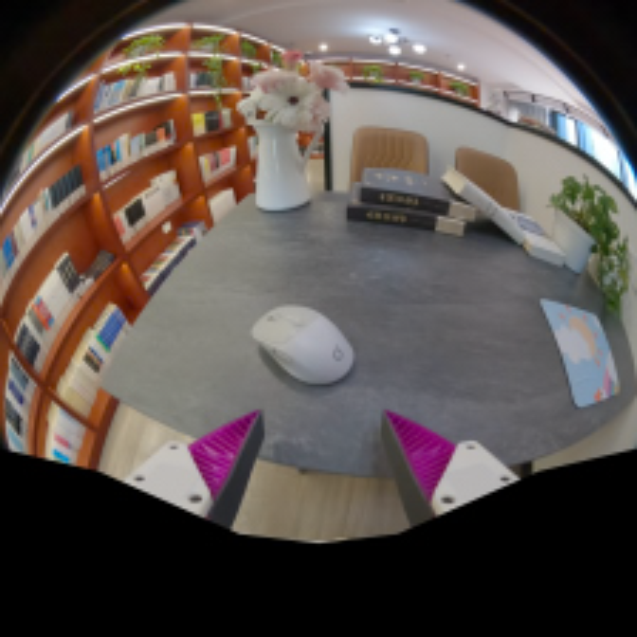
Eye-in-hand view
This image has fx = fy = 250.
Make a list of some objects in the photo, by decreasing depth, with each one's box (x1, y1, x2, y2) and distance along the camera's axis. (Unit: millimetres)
- black book: [125, 199, 145, 228]; 1059 mm
- brown chair: [350, 128, 429, 185]; 1042 mm
- brown chair: [455, 148, 520, 210]; 780 mm
- white flower vase: [250, 119, 321, 210]; 461 mm
- black book: [347, 182, 466, 236]; 432 mm
- black book: [361, 168, 478, 222]; 413 mm
- white book: [441, 168, 526, 245]; 405 mm
- white computer mouse: [250, 304, 355, 384]; 215 mm

